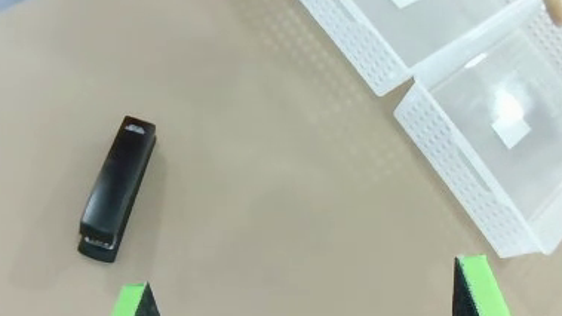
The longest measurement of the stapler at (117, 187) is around 119 mm.
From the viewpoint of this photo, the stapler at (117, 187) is 402 mm away.
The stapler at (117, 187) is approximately 34 mm in width.
